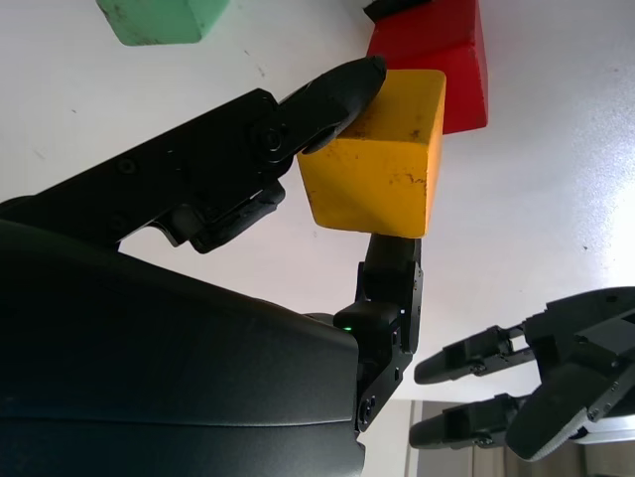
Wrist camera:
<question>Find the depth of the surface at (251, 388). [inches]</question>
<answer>Looks like 2.7 in.</answer>
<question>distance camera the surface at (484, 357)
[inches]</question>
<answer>About 10.5 in from the camera.</answer>
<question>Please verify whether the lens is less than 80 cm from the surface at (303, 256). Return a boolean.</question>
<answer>true</answer>
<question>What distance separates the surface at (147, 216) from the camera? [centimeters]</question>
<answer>The surface at (147, 216) sits about 7.6 cm away.</answer>
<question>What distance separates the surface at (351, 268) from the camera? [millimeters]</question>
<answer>Roughly 421 mm.</answer>
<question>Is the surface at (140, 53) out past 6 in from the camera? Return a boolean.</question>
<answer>true</answer>
